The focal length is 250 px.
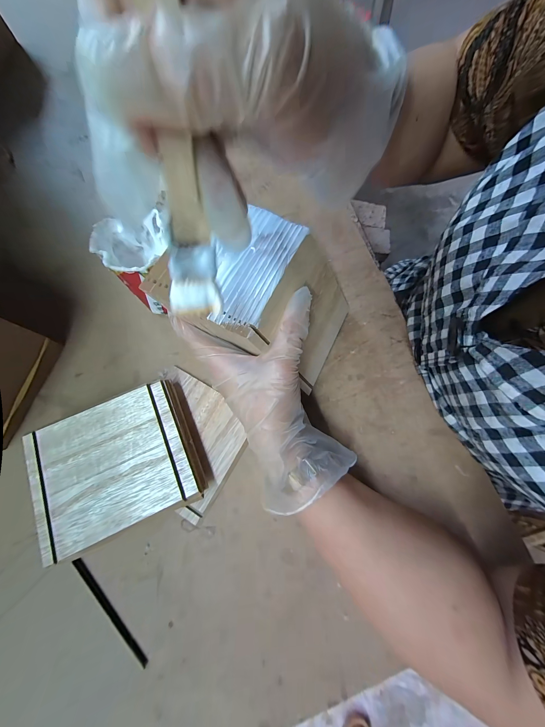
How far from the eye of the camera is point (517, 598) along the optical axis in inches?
6.02

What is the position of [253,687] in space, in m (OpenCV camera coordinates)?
(-0.014, 0.246, 0.188)

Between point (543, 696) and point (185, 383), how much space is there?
29.9 centimetres

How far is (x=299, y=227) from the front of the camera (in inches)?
8.01

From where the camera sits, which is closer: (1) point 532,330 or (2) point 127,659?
(1) point 532,330

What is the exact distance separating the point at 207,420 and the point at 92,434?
3.78 inches

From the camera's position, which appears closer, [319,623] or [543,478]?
[543,478]

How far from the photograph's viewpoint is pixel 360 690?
19.0 cm

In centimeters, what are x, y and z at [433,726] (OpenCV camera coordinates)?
(12.0, 27.1, 18.5)

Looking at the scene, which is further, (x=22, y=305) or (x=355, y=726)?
(x=22, y=305)

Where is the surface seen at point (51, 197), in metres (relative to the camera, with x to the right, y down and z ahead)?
(-0.292, -0.219, 0.327)

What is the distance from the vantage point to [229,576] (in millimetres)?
211

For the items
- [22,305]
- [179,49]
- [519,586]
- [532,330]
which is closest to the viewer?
[179,49]

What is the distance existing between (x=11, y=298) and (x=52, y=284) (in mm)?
48

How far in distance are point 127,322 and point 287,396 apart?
0.655 feet

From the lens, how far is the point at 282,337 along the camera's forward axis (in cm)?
18.7

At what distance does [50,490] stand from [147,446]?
0.266 ft

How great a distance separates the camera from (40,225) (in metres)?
0.313

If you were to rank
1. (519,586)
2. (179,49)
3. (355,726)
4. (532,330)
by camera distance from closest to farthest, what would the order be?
(179,49) < (532,330) < (519,586) < (355,726)

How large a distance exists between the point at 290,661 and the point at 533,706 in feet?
0.483

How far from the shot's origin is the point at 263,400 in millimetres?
184

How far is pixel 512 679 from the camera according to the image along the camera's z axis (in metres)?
0.134

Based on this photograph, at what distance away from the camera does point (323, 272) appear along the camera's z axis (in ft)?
0.743
